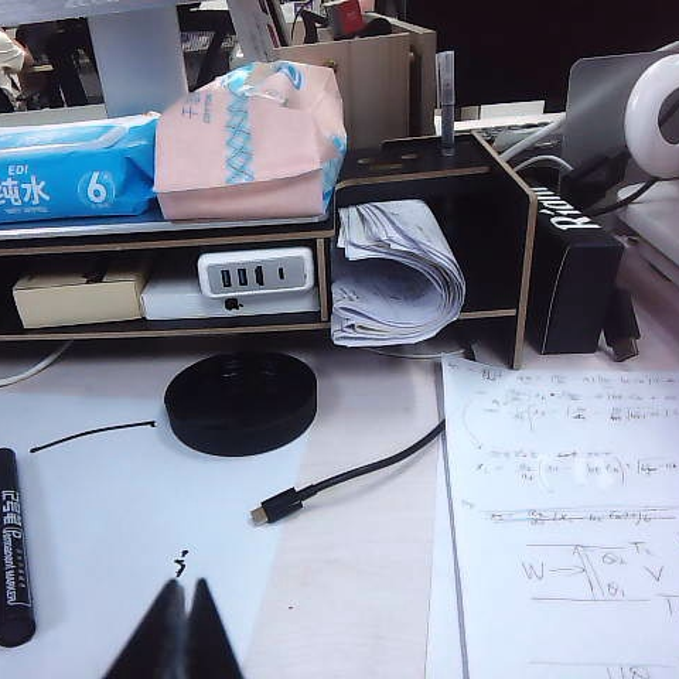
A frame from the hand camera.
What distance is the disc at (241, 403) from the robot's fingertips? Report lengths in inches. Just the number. 12.6
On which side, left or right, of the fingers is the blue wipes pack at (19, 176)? left
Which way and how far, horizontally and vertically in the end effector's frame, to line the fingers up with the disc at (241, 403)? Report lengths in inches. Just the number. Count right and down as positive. -0.1, 6.7
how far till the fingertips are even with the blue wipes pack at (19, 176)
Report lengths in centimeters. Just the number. 35.2
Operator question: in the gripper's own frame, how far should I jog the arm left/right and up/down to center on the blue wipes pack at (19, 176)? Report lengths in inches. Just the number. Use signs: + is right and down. -6.0, 2.0
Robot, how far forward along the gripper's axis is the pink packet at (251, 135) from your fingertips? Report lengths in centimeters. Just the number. 34.7
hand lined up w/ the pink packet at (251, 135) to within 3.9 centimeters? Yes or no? yes
